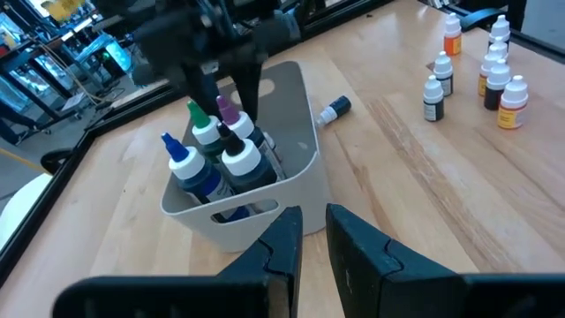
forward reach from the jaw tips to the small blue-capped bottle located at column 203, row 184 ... 12.0 centimeters
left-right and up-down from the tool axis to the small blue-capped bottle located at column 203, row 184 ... left 7.8 centimeters / down 4.3 centimeters
